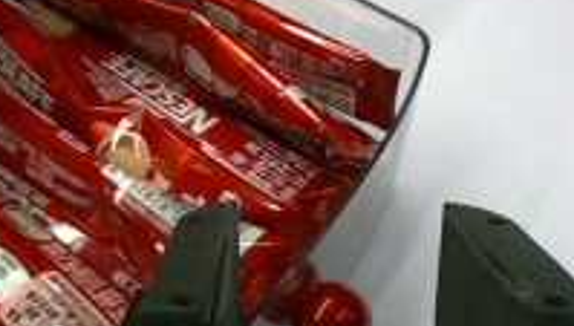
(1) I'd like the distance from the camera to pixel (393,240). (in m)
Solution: 0.184 metres.
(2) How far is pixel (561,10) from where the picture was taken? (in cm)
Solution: 24.6 centimetres.
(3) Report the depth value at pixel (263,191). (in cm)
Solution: 11.8 centimetres.
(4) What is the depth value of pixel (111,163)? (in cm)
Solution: 12.7 centimetres.
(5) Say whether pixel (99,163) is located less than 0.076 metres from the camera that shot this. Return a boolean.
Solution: False
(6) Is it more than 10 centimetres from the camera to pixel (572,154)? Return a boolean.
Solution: True
